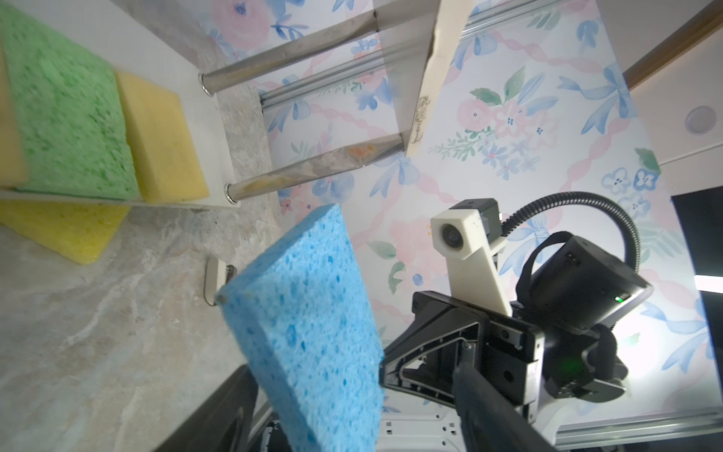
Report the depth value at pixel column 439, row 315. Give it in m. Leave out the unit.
0.194
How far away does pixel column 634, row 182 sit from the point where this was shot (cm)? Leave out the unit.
61.3
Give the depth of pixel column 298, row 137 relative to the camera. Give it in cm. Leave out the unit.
79.3
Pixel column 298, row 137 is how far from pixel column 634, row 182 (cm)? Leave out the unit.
89.1
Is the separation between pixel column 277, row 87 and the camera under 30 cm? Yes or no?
no
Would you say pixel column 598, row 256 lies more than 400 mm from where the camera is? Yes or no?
no
